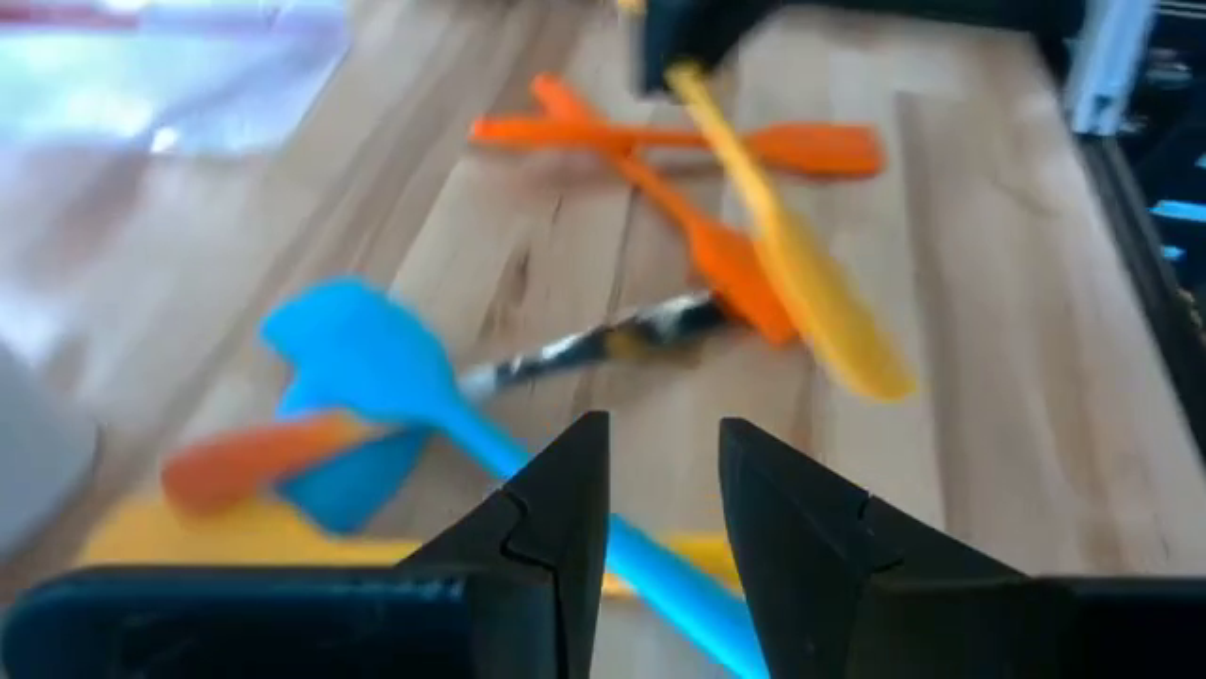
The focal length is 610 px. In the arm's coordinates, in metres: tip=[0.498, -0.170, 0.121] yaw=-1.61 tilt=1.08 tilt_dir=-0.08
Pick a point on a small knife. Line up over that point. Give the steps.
Small knife: at (586, 344)
Where the gripper would land: (615, 626)
Gap right in the picture: about -0.013 m
Gap up in the picture: about 0.094 m
Picture right, in the arm's axes = (cos(yaw), sin(yaw)) = (cos(-1.61), sin(-1.61)) = (-0.039, -0.999)
Picture up, in the arm's axes = (-sin(yaw), cos(yaw)) = (0.999, -0.039)
Move = gap right * picture right + gap up * picture up = -0.013 * (-0.039, -0.999) + 0.094 * (0.999, -0.039) = (0.094, 0.009) m
Goal = tip + move = (0.498, -0.170) + (0.094, 0.009) = (0.592, -0.161) m
Length of the move = sqrt(0.094^2 + 0.009^2) = 0.094 m
Lined up to begin with (within 0.02 m)? 0.094 >= 0.02, so no
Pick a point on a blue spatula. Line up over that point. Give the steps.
Blue spatula: at (377, 368)
Where the gripper would land: (615, 626)
Gap right in the picture: about -0.081 m
Gap up in the picture: about 0.068 m
Picture right, in the arm's axes = (cos(yaw), sin(yaw)) = (cos(-1.61), sin(-1.61)) = (-0.039, -0.999)
Picture up, in the arm's axes = (-sin(yaw), cos(yaw)) = (0.999, -0.039)
Move = gap right * picture right + gap up * picture up = -0.081 * (-0.039, -0.999) + 0.068 * (0.999, -0.039) = (0.071, 0.078) m
Goal = tip + move = (0.498, -0.170) + (0.071, 0.078) = (0.569, -0.092) m
Length of the move = sqrt(0.071^2 + 0.078^2) = 0.105 m
Lined up to begin with (within 0.02 m)? 0.105 >= 0.02, so no
